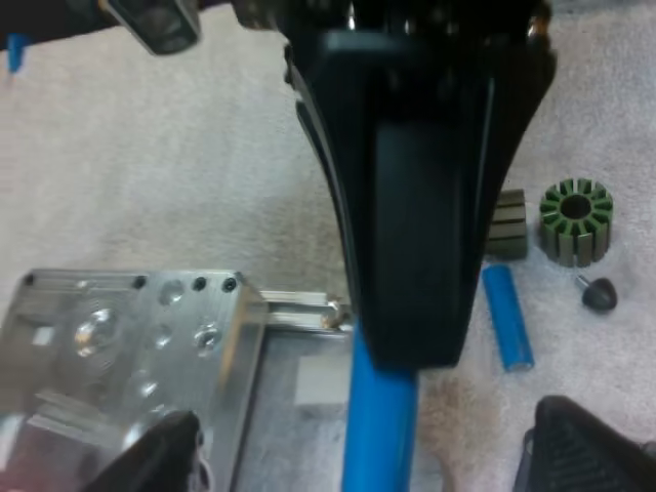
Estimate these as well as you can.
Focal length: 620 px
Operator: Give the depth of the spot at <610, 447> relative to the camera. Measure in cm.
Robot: Around 7.7 centimetres.
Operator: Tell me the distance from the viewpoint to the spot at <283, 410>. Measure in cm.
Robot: Around 40.6 centimetres.
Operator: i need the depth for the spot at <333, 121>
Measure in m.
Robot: Around 0.128 metres.
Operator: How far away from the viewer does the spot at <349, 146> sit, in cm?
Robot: Around 13.0 centimetres.
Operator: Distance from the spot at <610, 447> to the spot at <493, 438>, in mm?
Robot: Around 297 millimetres.
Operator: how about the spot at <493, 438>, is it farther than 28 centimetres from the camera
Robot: Yes.
